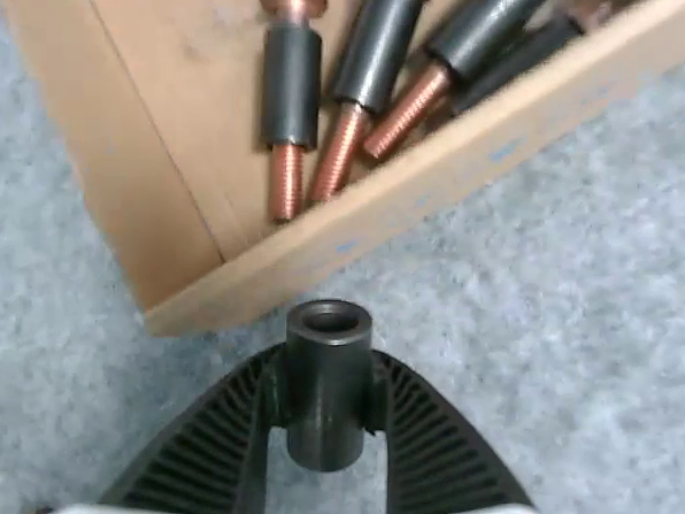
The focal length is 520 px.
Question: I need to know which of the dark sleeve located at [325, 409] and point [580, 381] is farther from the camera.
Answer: point [580, 381]

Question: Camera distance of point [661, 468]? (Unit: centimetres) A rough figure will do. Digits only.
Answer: 13

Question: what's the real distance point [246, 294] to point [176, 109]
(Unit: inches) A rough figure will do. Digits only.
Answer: 3

